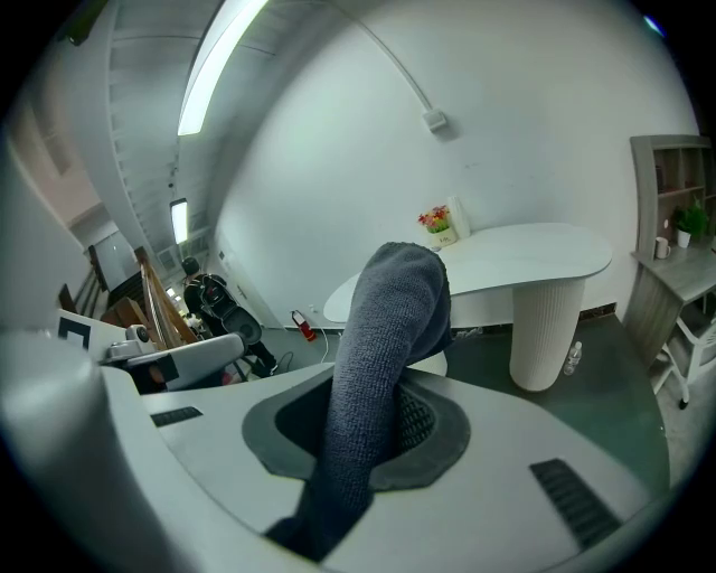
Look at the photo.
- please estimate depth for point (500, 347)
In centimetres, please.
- 91.7 centimetres
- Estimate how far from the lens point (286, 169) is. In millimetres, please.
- 1105 millimetres
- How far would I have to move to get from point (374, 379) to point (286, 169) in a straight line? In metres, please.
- 1.511 metres
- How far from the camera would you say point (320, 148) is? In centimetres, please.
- 90.0 centimetres
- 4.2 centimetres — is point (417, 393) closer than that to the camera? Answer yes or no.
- no
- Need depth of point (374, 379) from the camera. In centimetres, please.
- 7.0 centimetres
